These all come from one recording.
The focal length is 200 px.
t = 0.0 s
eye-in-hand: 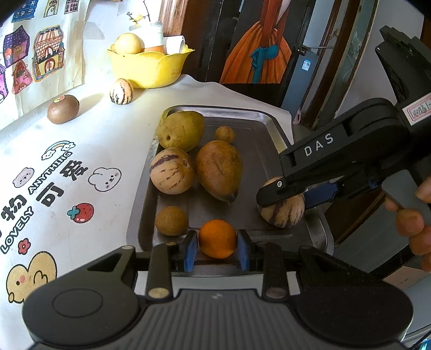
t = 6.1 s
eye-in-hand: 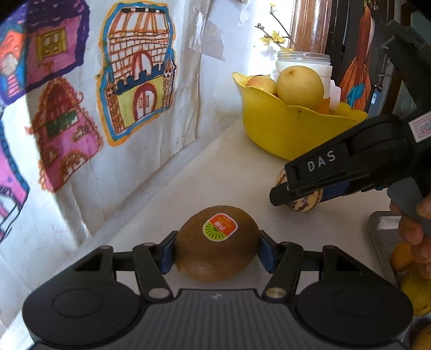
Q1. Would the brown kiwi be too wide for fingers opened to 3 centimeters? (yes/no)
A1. Yes.

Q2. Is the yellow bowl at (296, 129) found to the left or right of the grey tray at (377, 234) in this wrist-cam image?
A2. Left.

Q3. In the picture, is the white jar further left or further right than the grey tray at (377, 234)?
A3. Left.

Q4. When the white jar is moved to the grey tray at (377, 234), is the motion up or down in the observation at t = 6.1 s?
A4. Down.

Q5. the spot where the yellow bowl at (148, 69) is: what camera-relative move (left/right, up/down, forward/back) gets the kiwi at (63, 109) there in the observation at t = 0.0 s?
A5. Right: 11.7 centimeters, then up: 11.4 centimeters, then forward: 10.3 centimeters.

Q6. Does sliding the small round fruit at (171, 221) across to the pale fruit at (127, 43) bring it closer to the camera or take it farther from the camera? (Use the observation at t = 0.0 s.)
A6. Farther.

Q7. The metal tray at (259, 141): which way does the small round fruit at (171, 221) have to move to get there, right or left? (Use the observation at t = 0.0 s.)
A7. Right.

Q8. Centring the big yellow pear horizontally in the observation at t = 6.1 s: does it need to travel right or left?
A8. Left.

